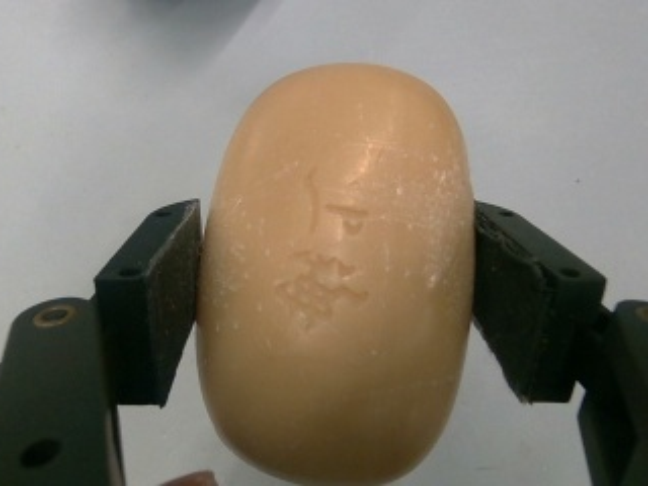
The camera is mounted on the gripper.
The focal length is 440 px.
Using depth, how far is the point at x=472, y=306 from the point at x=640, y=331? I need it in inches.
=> The distance of the point at x=472, y=306 from the point at x=640, y=331 is about 1.3 inches.
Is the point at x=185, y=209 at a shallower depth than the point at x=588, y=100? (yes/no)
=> yes
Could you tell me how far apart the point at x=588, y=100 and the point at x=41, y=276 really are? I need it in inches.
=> Straight-line distance, the point at x=588, y=100 to the point at x=41, y=276: 9.8 inches.
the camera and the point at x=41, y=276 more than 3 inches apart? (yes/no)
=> yes
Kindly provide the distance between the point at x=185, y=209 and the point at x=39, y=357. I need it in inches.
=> The distance from the point at x=185, y=209 to the point at x=39, y=357 is 1.7 inches.
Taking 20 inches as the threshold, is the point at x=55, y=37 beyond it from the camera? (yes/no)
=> no
